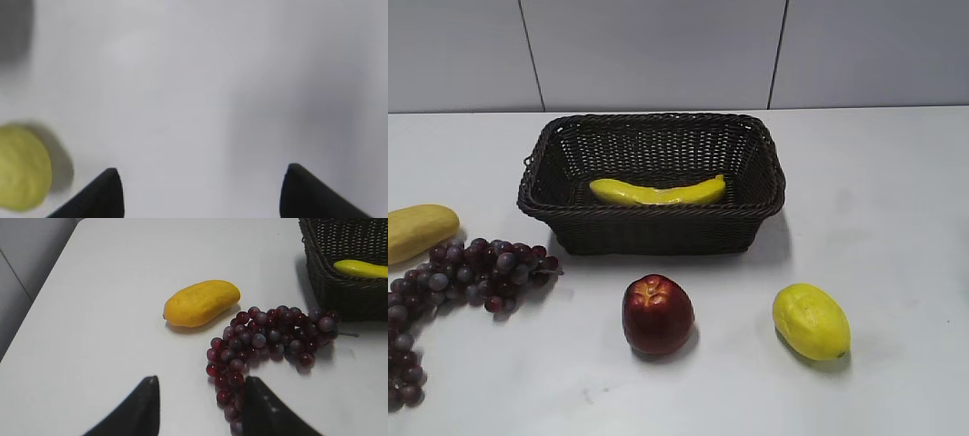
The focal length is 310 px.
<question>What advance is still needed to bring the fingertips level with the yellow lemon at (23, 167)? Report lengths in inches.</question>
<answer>5.2 in</answer>
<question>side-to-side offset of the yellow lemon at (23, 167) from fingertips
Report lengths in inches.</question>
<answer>left 5.8 in</answer>
